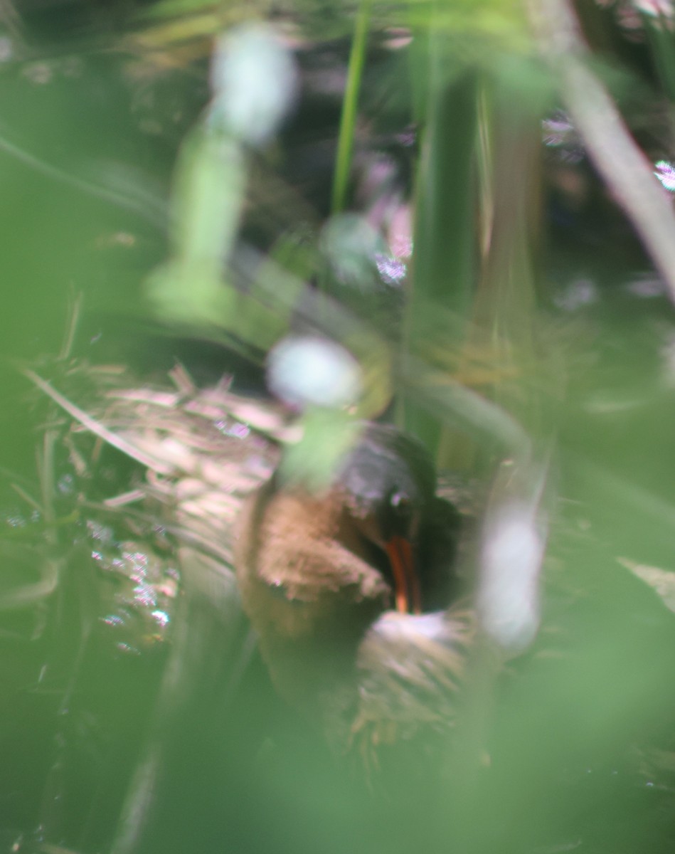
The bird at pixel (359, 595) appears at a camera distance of 60.9 centimetres.
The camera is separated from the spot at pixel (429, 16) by 53.7 centimetres.
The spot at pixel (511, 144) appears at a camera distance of 67.1 centimetres.
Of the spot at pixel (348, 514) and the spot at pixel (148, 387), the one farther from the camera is the spot at pixel (148, 387).
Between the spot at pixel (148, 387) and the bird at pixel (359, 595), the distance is 22.9 centimetres.
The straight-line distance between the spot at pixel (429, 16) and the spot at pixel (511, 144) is 15.1 centimetres.
